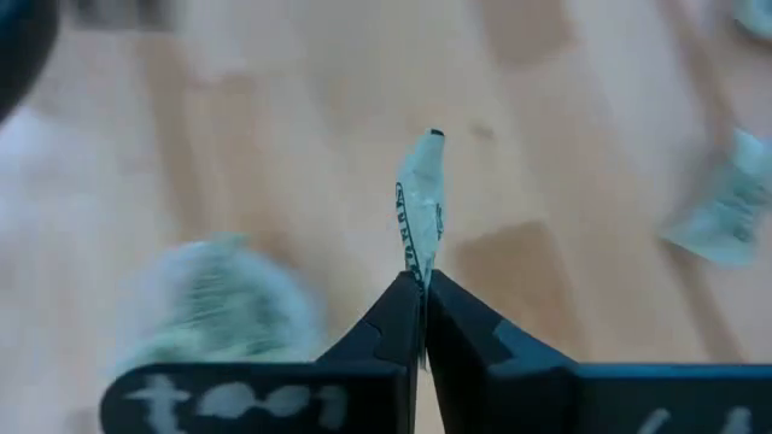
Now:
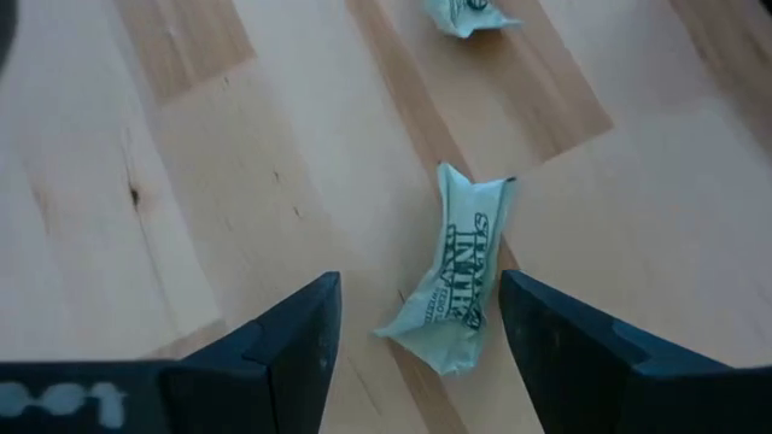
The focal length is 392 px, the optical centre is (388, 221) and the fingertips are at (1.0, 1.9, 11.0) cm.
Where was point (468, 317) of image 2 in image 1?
[739, 232]
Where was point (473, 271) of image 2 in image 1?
[754, 202]
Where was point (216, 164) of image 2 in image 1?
[544, 116]
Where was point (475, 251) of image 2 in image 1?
[759, 189]
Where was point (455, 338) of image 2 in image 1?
[731, 245]
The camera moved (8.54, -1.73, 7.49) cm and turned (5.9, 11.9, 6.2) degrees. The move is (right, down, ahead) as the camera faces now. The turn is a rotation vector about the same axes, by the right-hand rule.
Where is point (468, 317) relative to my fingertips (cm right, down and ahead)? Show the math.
Match in image 1: (739, 232)
Lens distortion: small
Without the rotation = (739, 232) rotated by (-5.9, -11.9, -6.2) degrees = (616, 239)
Parallax in x = 616 - 468 = 148 px
Pixels from centre = 616 - 388 = 228 px
Depth = (focal length * move right - pixels from centre * move ahead) / parallax = (392 * 8.54 - 228 * 7.49) / 148 = (3347.68 - 1707.72) / 148 = 1639.96 / 148 = 11.1 cm
Right of the camera = (x - centre x) * depth / focal length = (468 - 388) * 11.1 / 392 = 2.3 cm
Down from the camera = (y - centre y) * depth / focal length = (317 - 221) * 11.1 / 392 = 2.7 cm
From the fingertips = (right, down, depth) - fingertips = (2.3, 2.7, 11.1) - (1.0, 1.9, 11.0) = (1.3, 0.8, 0.1) cm
Between the fingers? yes
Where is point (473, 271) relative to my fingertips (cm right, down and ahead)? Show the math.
Match in image 1: (754, 202)
Lens distortion: small
Without the rotation = (754, 202) rotated by (-5.9, -11.9, -6.2) degrees = (622, 213)
Parallax in x = 622 - 473 = 149 px
Pixels from centre = 622 - 388 = 234 px
Depth = (focal length * move right - pixels from centre * move ahead) / parallax = (392 * 8.54 - 234 * 7.49) / 149 = (3347.68 - 1752.66) / 149 = 1595.02 / 149 = 10.7 cm
Right of the camera = (x - centre x) * depth / focal length = (473 - 388) * 10.7 / 392 = 2.3 cm
Down from the camera = (y - centre y) * depth / focal length = (271 - 221) * 10.7 / 392 = 1.4 cm
From the fingertips = (right, down, depth) - fingertips = (2.3, 1.4, 10.7) - (1.0, 1.9, 11.0) = (1.3, -0.5, -0.3) cm
Between the fingers? yes
